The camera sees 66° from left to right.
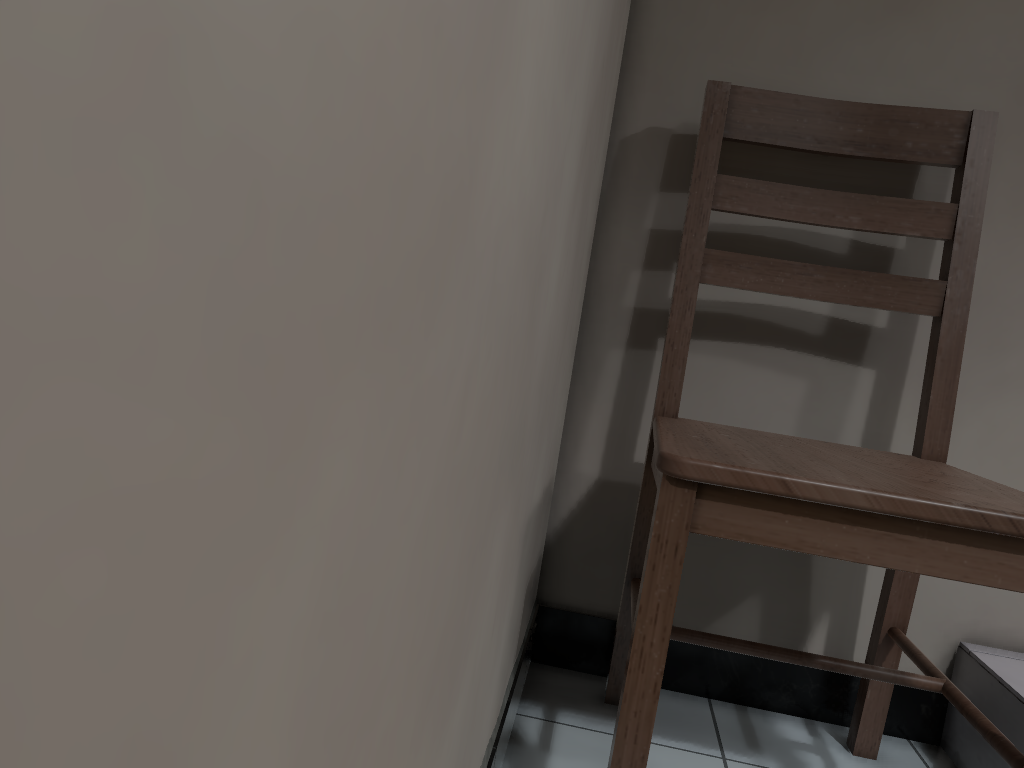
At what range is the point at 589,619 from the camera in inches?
51.47

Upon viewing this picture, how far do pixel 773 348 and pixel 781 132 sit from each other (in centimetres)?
32.7

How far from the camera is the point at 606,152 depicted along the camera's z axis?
125.9cm

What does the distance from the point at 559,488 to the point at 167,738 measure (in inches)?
46.60

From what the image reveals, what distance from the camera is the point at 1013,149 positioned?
1190mm

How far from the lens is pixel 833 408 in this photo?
1245mm

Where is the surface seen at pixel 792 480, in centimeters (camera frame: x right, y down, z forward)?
(25.9, 8.9, 73.1)

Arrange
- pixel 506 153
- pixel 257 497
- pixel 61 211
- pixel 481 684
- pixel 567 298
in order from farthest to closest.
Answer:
pixel 567 298 → pixel 481 684 → pixel 506 153 → pixel 257 497 → pixel 61 211

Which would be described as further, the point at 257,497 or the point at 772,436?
the point at 772,436

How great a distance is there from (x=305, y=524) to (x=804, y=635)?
4.113ft

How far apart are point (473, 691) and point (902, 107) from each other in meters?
1.014

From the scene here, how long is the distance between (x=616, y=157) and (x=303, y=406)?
3.843ft

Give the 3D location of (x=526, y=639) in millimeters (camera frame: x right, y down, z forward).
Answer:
(21, 377, 1167)

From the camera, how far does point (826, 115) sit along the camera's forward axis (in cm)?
115.6

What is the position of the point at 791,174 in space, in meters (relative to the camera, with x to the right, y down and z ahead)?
(0.436, -0.327, 1.234)

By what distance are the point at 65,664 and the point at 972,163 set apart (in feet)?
4.176

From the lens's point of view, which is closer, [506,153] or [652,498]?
[506,153]

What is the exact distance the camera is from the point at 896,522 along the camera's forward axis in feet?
2.429

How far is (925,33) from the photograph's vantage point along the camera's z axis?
119.7 cm

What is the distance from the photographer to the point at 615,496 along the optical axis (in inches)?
51.13

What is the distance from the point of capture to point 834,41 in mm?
1215

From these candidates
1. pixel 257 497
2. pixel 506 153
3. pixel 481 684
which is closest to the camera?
pixel 257 497

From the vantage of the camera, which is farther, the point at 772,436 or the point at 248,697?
the point at 772,436
